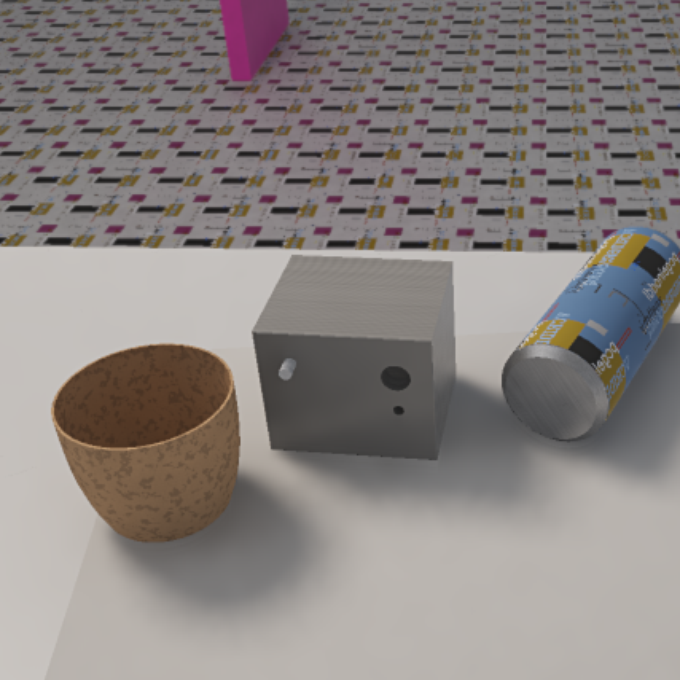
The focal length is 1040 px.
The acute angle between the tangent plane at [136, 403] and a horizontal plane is 83°.
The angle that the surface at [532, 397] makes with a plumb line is 0°.
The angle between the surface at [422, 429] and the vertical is 0°.
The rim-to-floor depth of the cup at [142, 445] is 5.1 centimetres.
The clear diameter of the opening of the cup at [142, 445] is 7.2 centimetres.
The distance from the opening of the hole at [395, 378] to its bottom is 0.9 centimetres.
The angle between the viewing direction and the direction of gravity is 57°.
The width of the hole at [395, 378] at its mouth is 1.3 centimetres.
